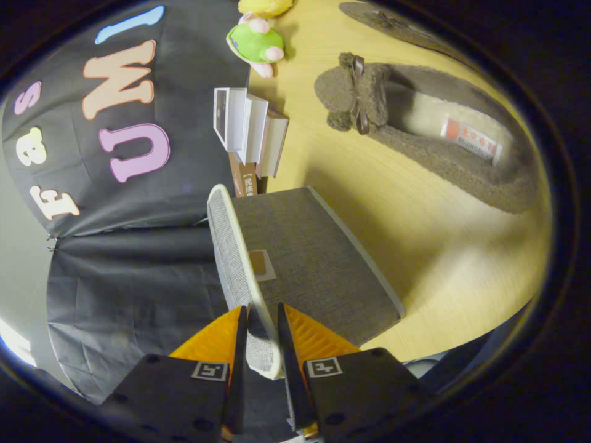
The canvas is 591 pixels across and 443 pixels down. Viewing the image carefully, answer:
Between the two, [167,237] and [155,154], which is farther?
[167,237]

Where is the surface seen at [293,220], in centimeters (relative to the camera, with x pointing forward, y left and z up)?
(25.9, 0.2, 0.1)

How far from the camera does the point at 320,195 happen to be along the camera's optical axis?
0.34m

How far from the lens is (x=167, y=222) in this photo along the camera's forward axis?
0.94m

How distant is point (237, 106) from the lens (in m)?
0.35

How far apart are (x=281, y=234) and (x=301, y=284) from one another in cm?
7.5

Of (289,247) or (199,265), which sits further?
(199,265)

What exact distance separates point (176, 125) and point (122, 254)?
2.497 feet

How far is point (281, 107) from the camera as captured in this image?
384 millimetres

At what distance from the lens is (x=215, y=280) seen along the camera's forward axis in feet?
2.65

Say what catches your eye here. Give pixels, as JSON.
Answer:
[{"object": "light wooden table", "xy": [454, 264]}, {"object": "grey woven-fabric storage box lid", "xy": [237, 264]}, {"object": "brown fuzzy slipper", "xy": [436, 135]}, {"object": "yellow plush toy", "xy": [266, 6]}]

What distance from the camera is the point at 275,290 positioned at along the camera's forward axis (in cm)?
17.8

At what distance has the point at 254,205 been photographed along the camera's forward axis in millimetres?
268

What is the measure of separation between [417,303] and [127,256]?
110.3 cm

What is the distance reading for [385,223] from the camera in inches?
8.61

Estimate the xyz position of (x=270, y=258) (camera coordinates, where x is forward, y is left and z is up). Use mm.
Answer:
(207, 26, -44)

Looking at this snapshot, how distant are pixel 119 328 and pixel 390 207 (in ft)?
3.36

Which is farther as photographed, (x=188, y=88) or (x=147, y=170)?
(x=147, y=170)
